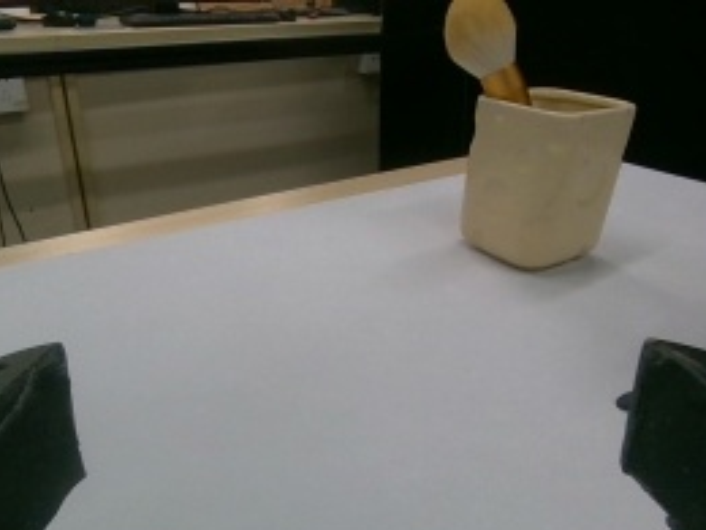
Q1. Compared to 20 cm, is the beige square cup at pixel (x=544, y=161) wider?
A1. nope

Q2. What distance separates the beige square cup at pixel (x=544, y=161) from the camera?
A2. ~37.4 cm

